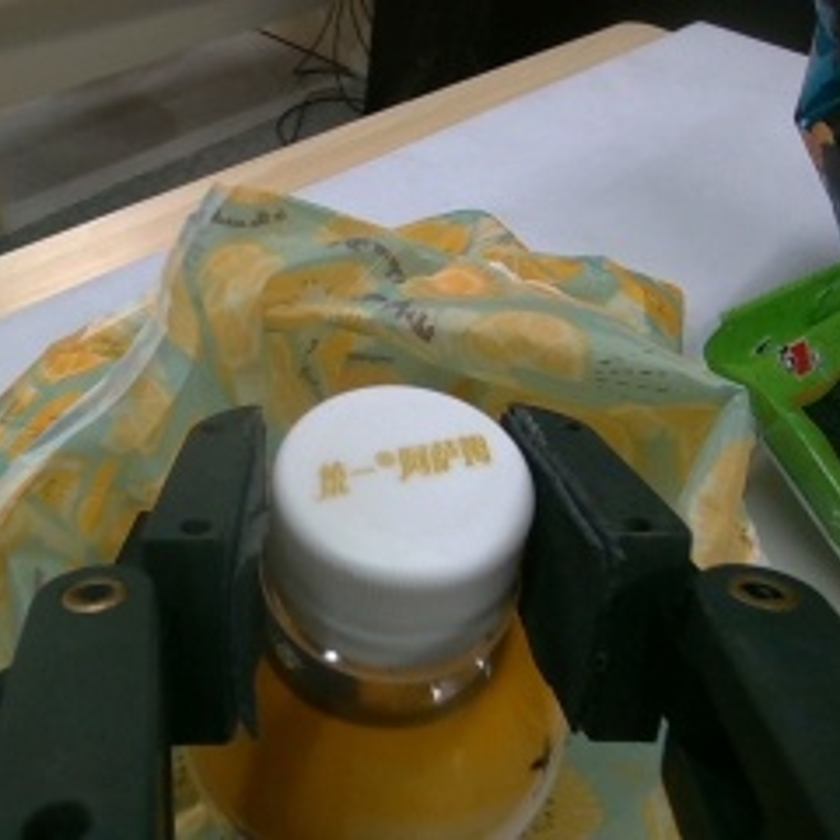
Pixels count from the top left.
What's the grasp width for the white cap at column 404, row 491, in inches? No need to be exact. 1in
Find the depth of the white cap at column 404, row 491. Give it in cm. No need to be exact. 9cm
